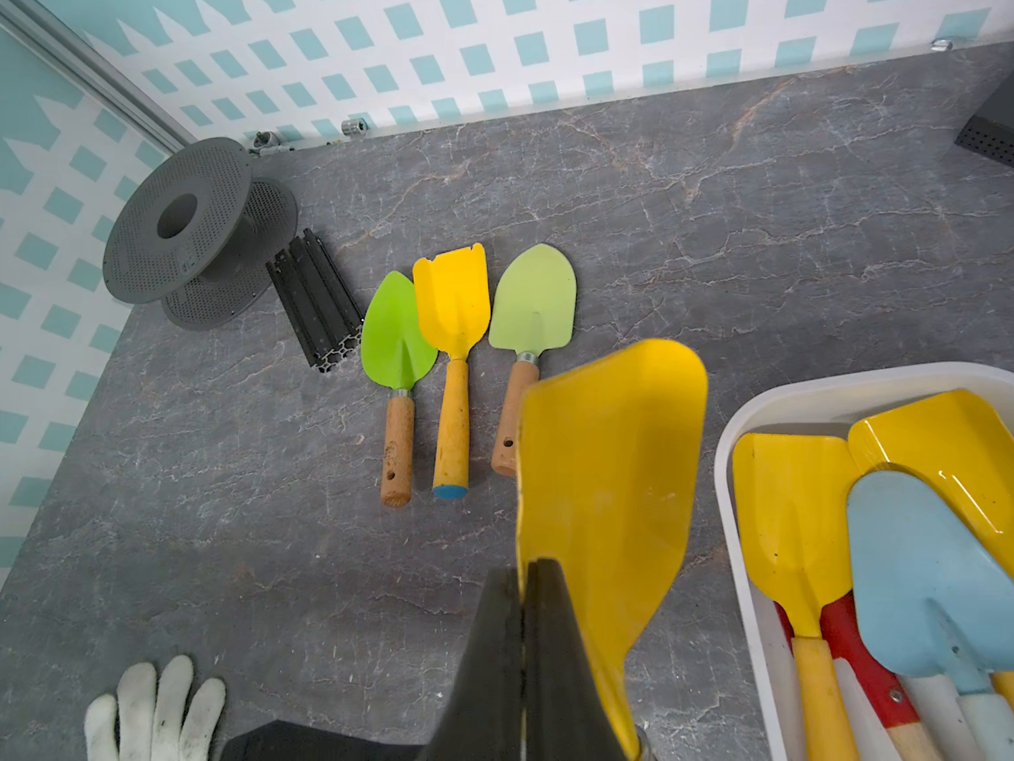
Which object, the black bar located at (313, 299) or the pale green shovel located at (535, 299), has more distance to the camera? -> black bar
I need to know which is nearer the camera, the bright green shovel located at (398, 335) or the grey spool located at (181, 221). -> bright green shovel
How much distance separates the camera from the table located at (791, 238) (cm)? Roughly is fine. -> 34
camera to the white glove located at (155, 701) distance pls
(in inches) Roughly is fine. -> 14
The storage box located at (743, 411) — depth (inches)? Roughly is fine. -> 10
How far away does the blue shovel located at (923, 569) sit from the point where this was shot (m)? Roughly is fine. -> 0.23
